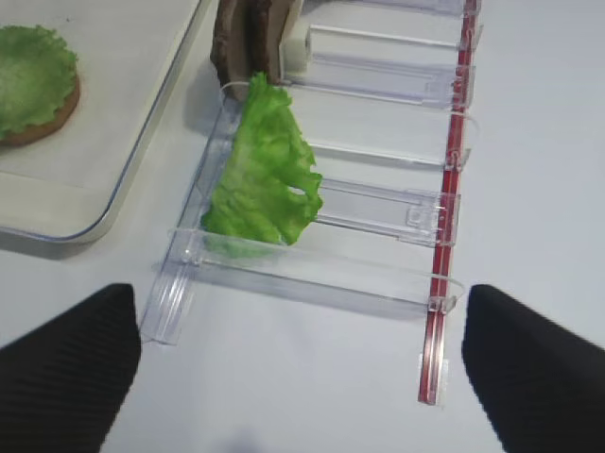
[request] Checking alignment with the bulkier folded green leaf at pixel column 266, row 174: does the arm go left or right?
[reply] left
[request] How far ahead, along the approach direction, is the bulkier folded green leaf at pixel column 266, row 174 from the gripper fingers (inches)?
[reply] 6.2
